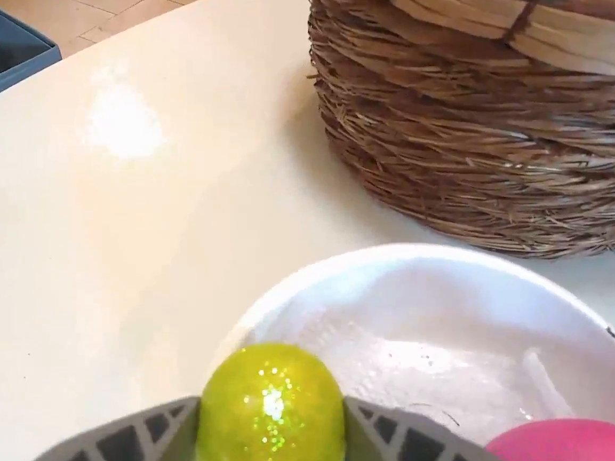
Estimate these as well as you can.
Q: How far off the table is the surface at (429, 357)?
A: 0.6 inches.
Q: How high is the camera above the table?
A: 6.9 inches.
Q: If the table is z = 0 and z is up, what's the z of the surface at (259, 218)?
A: 0.0 inches.
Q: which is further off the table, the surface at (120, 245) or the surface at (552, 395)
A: The surface at (552, 395).
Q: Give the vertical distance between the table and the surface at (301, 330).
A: 1.6 inches.
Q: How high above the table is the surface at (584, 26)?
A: 4.6 inches.
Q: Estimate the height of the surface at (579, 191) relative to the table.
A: 2.0 inches.
